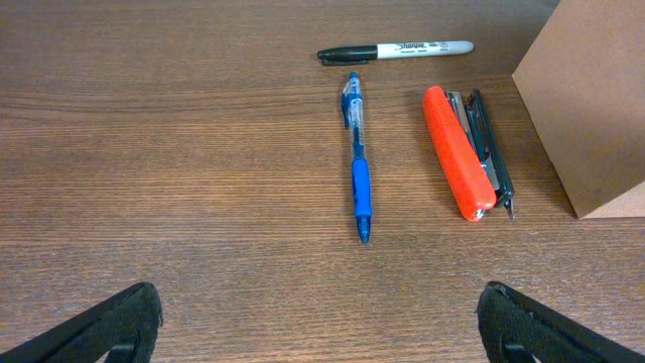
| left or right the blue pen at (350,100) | Right. |
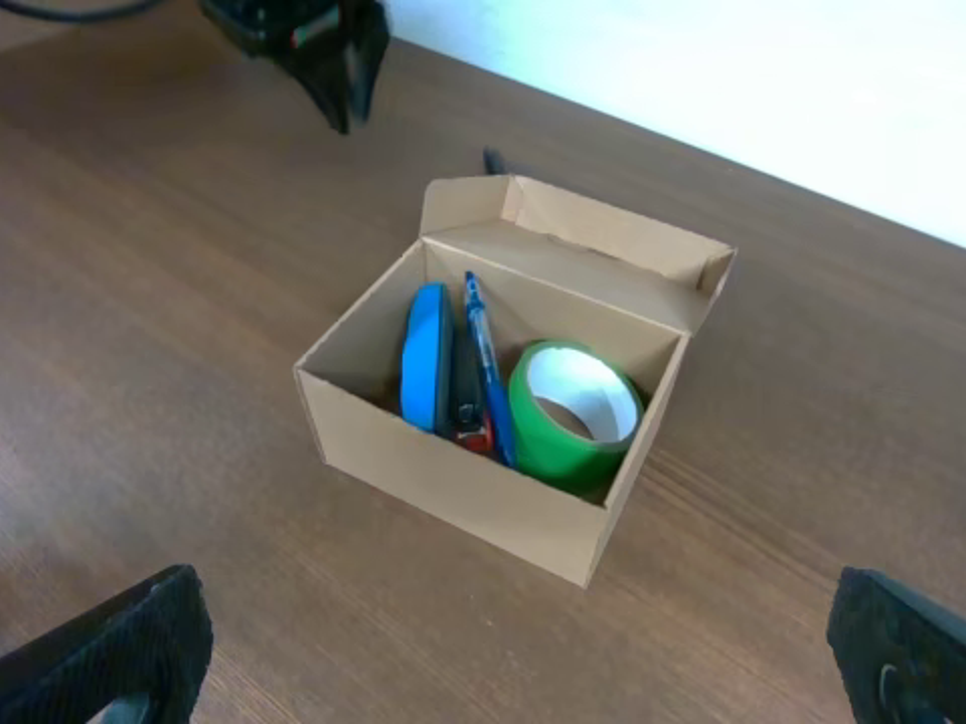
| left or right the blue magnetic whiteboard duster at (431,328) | Left. |
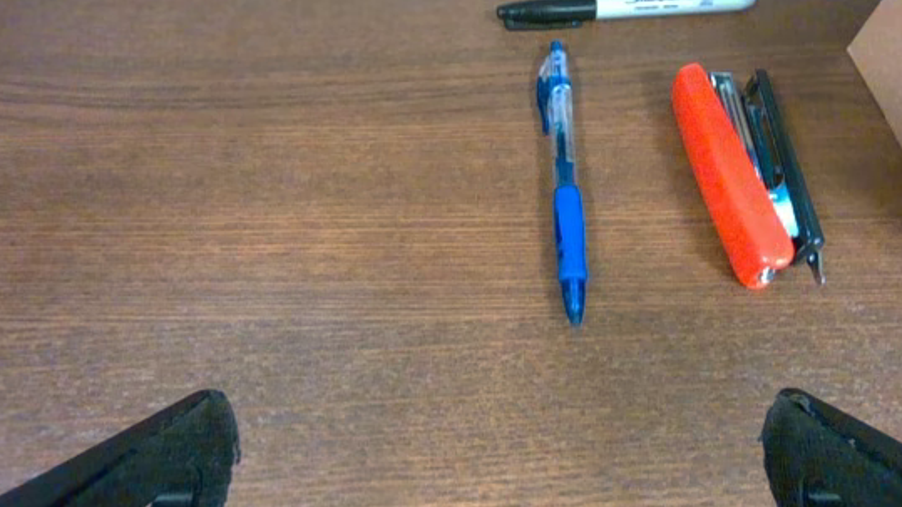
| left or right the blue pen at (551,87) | Right. |
